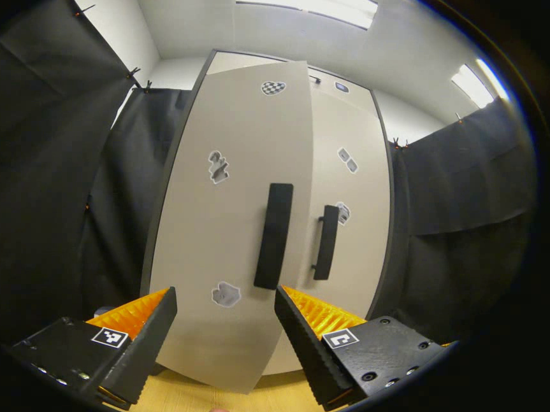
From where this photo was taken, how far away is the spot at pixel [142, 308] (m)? 0.092 m
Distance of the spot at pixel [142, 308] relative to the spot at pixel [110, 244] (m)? 0.865 m
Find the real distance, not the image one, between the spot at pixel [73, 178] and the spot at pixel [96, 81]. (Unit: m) 0.514 m
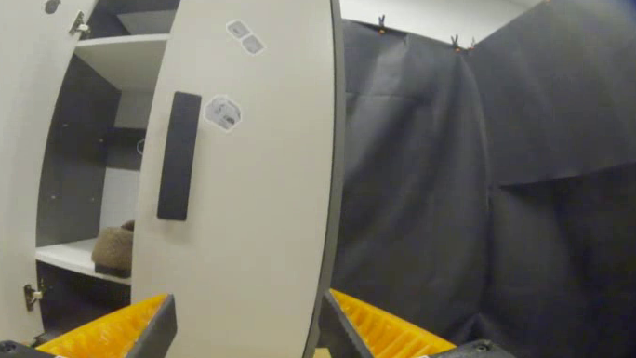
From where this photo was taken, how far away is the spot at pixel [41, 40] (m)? 0.270 m
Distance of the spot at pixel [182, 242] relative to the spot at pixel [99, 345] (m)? 0.288 m
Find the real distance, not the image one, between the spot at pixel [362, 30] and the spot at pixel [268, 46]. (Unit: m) 0.851 m
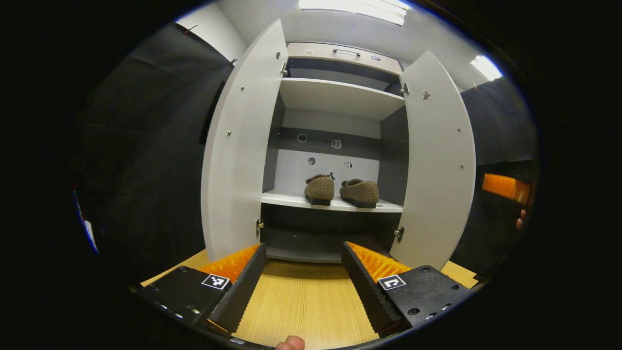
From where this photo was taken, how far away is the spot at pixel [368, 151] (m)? 0.691 m
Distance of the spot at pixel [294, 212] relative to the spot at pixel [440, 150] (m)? 0.625 m
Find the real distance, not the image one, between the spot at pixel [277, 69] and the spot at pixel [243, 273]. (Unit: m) 0.523 m
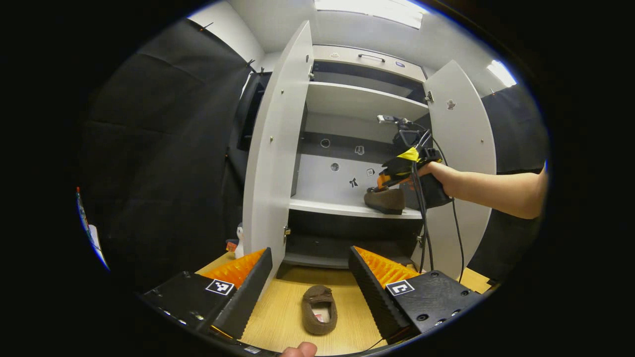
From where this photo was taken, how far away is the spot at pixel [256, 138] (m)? 0.179 m
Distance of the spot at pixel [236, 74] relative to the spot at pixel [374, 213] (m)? 1.163 m
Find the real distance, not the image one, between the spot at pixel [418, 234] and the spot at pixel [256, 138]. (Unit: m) 0.587 m
